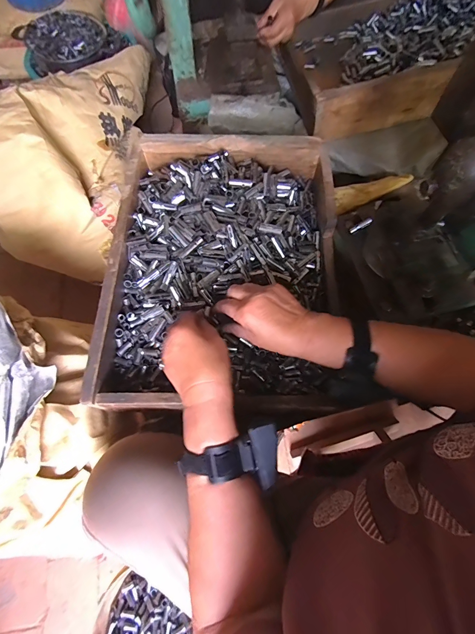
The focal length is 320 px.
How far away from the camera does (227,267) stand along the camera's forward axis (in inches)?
19.54

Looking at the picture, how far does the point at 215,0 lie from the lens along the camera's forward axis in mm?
702

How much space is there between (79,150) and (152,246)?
41.5 cm

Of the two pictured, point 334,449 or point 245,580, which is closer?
point 245,580

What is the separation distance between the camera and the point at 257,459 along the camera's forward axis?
34.4 centimetres

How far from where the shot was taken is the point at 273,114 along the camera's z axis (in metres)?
0.642

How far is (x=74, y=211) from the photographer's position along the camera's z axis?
687 millimetres

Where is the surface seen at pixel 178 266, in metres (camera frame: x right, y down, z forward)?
(-0.090, -0.076, 0.487)

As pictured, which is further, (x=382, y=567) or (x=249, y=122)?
(x=249, y=122)

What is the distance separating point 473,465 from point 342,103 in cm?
61.5

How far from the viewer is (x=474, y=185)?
0.356 m

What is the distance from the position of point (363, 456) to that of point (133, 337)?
39.7cm

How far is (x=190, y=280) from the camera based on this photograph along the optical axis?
48.7 cm

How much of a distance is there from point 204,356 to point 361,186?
50.3 centimetres

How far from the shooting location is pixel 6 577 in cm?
71.8

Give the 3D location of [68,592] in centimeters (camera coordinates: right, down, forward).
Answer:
(-37.0, 60.1, 70.2)

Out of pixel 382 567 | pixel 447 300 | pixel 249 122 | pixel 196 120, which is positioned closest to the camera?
pixel 382 567

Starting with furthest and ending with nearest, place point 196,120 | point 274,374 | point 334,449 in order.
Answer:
point 334,449 > point 196,120 > point 274,374

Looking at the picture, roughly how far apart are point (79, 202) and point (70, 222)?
6.2 cm

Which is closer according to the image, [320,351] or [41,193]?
[320,351]

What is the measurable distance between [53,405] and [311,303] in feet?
1.325

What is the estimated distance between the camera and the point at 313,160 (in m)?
0.567

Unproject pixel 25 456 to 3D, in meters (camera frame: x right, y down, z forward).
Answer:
(-0.265, 0.174, 0.403)
